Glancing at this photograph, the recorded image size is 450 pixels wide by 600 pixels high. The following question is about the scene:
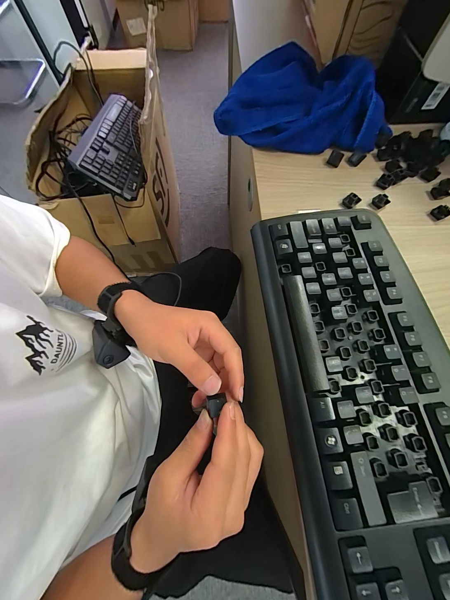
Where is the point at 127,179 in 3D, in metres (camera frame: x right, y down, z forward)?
(-0.240, -0.298, 0.579)

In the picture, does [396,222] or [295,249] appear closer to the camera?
[295,249]

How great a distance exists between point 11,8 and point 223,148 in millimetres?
1844

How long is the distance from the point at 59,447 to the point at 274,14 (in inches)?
40.43

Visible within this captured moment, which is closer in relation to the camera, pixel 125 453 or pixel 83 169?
pixel 125 453

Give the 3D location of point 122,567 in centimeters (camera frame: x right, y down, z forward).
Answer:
(-9.2, 24.0, 21.1)

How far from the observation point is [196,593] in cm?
74.7

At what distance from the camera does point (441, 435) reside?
0.639ft

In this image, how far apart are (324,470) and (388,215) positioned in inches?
12.03

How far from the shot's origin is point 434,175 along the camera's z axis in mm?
328

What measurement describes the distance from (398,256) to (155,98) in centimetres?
76.4

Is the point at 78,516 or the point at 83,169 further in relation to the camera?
the point at 83,169

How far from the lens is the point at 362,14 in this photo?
33.7 cm

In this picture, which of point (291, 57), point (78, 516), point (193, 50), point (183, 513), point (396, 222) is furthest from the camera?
point (193, 50)

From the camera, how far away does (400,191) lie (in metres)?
0.322

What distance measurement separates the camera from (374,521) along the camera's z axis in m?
0.174

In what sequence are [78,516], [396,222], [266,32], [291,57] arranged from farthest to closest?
[266,32] → [291,57] → [396,222] → [78,516]

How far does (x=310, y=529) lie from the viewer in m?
0.256

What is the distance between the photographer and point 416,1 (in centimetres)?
32.1

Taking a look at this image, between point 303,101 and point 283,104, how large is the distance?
2.8 cm

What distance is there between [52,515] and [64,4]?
1930 millimetres

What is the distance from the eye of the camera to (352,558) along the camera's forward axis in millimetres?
167

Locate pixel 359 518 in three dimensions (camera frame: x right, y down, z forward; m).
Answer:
(0.100, 0.163, 0.175)
